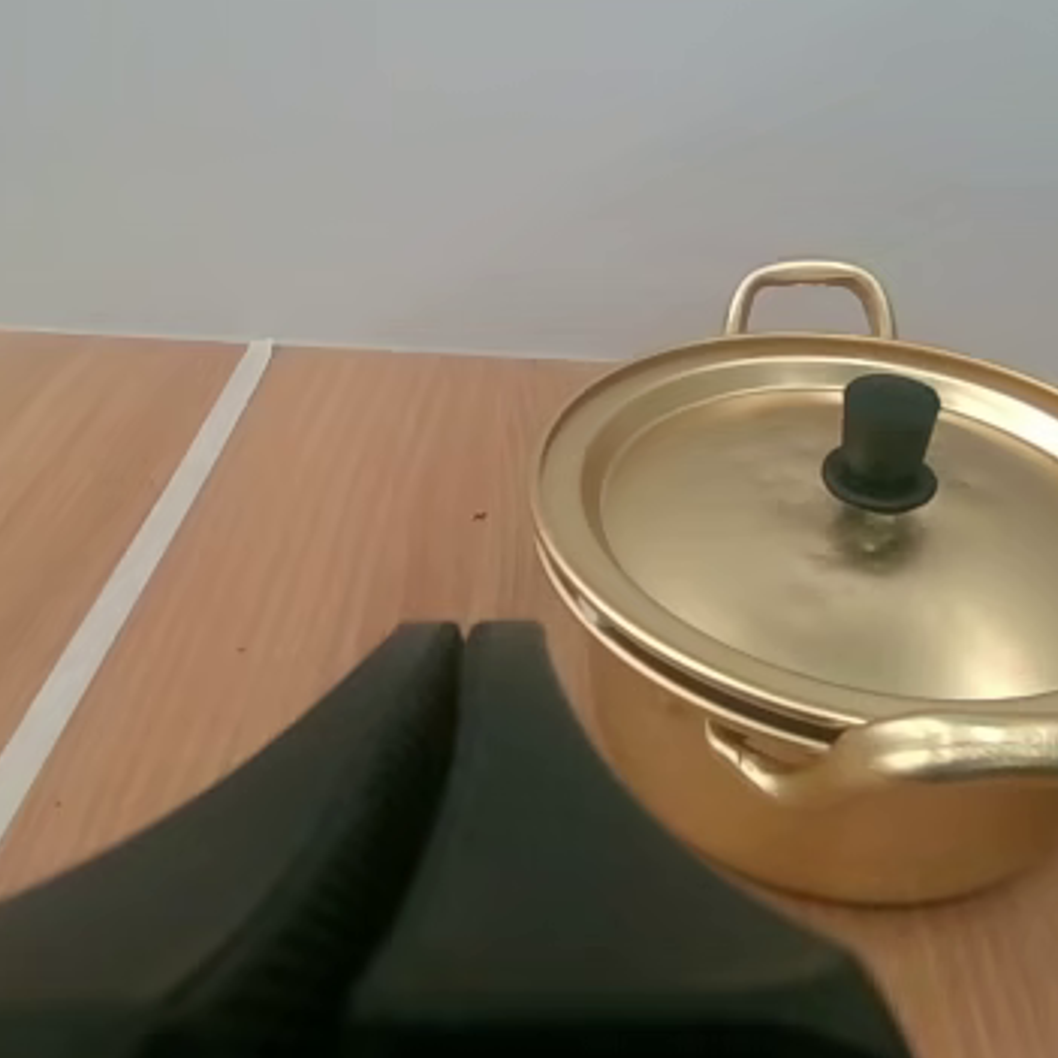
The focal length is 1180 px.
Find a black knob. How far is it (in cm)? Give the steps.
Position in the image: (881, 438)
Edges: (877, 510), (882, 375)
Size in pixels = √((882 - 877)² + (510 - 375)²) = 135 px
Physical size ≈ 3.3 cm
Distance from the camera = focal length · physical size / size in pixels = 1180 · 3.3 / 135 = 28.8 cm
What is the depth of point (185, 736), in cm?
30.9
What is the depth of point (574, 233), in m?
0.479
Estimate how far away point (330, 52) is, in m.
0.443
